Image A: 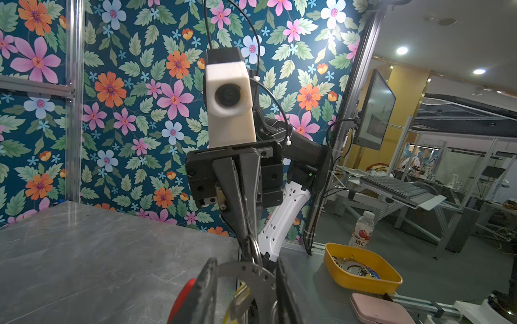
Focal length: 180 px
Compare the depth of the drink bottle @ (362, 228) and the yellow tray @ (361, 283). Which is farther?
The drink bottle sits farther back.
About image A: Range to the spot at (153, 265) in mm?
Roughly 531 millimeters.
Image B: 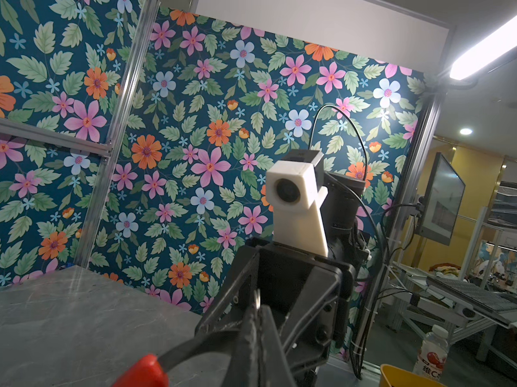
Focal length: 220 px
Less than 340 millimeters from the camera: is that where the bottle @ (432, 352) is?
No.
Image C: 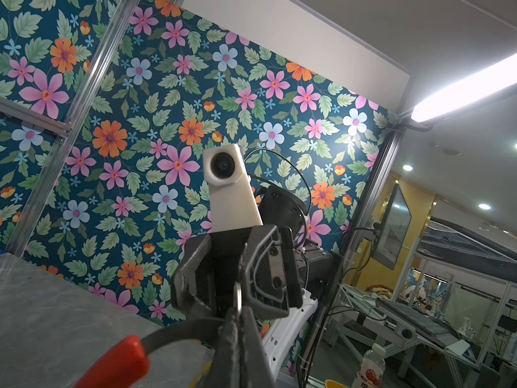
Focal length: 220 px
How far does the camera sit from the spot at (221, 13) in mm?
813 millimeters, roughly.
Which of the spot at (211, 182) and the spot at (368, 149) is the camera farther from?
That's the spot at (368, 149).
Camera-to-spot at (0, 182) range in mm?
Close to 534 millimeters.
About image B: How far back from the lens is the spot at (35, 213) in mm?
Approximately 616 millimeters.
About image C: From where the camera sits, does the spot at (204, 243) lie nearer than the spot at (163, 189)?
Yes.
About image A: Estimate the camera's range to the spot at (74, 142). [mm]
The spot at (74, 142) sits about 703 millimeters away.
